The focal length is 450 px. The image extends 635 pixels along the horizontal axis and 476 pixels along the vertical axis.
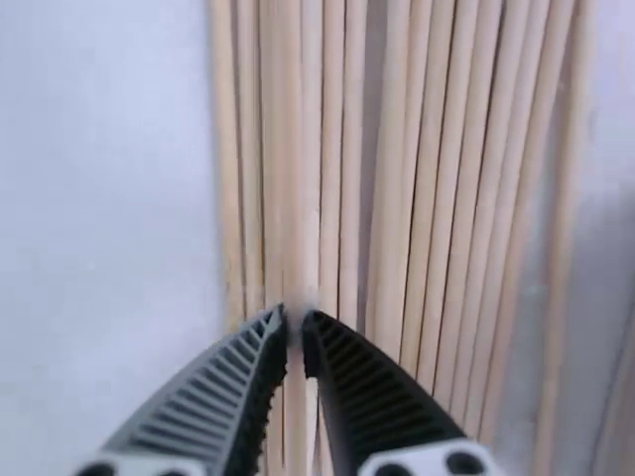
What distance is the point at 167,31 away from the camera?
0.13 m

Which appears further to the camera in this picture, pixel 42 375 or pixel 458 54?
pixel 42 375

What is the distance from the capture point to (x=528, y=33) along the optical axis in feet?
0.41

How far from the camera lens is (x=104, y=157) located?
0.14 m

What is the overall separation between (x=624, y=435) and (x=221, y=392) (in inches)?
5.54

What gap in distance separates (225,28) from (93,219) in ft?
0.23

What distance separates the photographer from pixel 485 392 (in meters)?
0.15

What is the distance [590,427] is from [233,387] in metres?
0.13

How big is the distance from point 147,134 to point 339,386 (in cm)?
9.1

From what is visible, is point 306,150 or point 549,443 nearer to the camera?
point 306,150

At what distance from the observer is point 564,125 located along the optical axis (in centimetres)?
13.1

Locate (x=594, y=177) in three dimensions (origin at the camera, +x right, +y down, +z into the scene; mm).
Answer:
(82, -18, 134)

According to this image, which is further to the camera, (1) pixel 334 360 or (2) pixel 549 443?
(2) pixel 549 443

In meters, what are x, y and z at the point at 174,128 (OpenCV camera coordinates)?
(-0.043, -0.033, 0.133)

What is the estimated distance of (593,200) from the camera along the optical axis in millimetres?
135

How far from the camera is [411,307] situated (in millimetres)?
144

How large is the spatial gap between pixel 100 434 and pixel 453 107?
159 millimetres

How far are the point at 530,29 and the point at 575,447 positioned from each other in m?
0.14

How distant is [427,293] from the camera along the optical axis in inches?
5.63

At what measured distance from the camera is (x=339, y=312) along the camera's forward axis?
0.455 feet

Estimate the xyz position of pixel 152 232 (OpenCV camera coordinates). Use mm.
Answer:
(-52, -2, 141)
